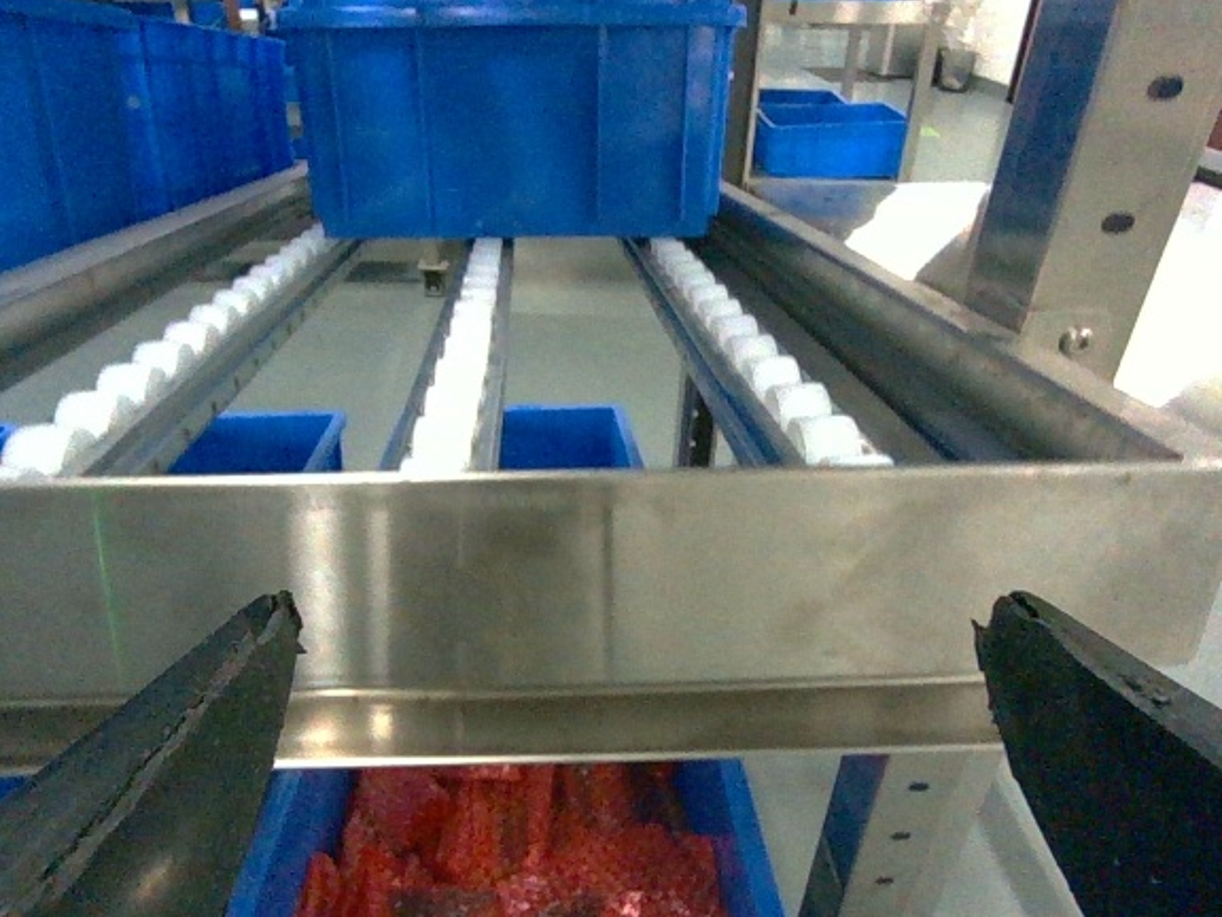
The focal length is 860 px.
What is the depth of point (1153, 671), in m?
0.087
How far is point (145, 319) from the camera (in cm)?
54.2
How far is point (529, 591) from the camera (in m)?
0.241
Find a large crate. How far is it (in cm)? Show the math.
Position in the image: (550, 132)
Edges: (305, 123), (725, 119)
Size in pixels = √((725 - 305)² + (123 - 119)²) = 420 px
Actual size ≈ 32.1 cm
Depth = focal length × actual size / size in pixels = 860 × 32.1 / 420 = 65.7 cm
